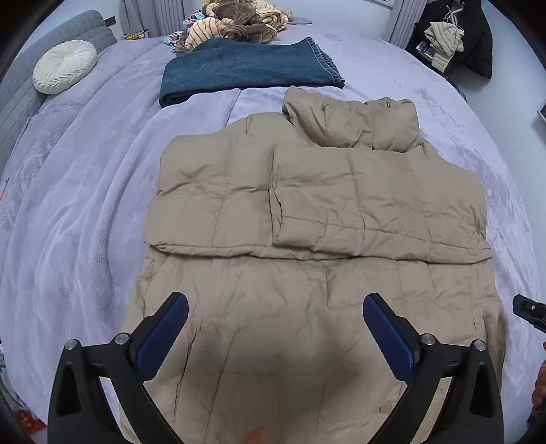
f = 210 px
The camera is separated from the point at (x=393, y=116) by 26 centimetres.
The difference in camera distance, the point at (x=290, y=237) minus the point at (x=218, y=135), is -5 centimetres.
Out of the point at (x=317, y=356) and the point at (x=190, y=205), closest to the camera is the point at (x=317, y=356).
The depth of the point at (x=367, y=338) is 16 centimetres.
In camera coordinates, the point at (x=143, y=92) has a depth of 35 centimetres.
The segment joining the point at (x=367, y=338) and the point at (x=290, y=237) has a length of 12 centimetres.
